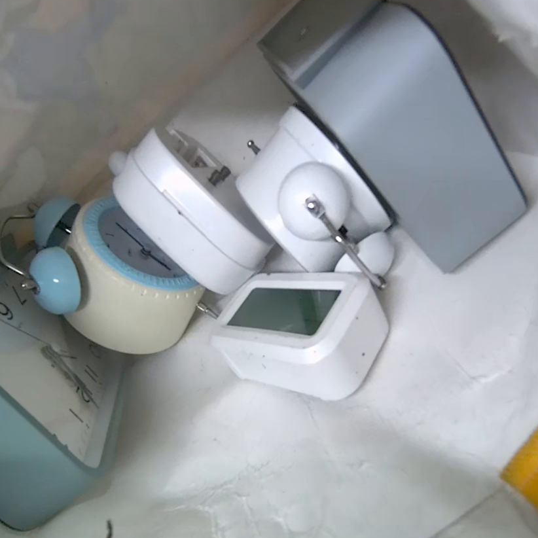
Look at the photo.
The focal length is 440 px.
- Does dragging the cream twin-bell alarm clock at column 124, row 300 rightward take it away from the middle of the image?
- no
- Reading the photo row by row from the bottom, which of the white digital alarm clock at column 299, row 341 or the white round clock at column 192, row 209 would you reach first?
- the white digital alarm clock
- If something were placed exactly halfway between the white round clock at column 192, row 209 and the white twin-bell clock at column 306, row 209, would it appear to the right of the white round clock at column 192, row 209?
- yes
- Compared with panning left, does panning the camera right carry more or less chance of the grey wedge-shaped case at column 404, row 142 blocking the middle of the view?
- more
